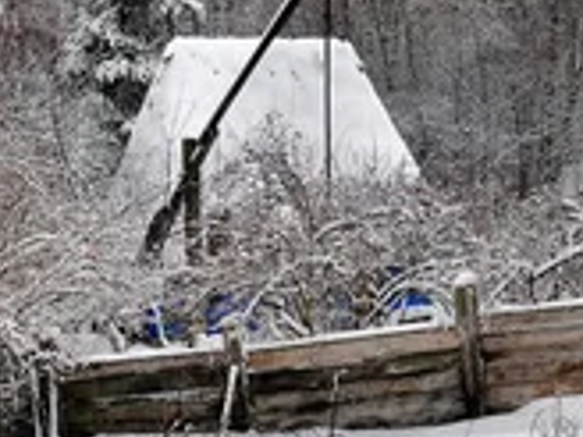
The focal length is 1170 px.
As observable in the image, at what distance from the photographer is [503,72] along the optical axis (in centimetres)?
3330

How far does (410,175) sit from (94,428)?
25.5ft

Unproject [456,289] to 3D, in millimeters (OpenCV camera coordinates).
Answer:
(1461, 626, 10205)

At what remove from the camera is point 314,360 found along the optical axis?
10680 millimetres

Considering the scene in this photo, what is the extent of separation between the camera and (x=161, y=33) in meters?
31.9

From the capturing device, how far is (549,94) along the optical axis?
101ft

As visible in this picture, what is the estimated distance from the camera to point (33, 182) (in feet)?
46.0

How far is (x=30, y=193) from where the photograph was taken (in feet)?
45.7

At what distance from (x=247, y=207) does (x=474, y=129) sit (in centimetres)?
1796

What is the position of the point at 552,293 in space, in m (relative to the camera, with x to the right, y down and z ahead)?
(3.02, 0.86, 13.24)

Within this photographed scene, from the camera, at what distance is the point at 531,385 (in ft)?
33.8

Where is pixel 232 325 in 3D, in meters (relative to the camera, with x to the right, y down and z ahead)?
(-0.50, 0.98, 10.89)

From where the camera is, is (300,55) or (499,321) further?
(300,55)

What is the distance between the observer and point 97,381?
1159 centimetres

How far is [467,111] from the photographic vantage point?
33964mm

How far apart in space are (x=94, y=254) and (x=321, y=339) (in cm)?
409

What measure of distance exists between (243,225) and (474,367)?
15.6ft

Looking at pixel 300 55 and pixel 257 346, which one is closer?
pixel 257 346

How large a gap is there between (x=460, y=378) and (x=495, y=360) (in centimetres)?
36

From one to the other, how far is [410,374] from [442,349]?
37 centimetres
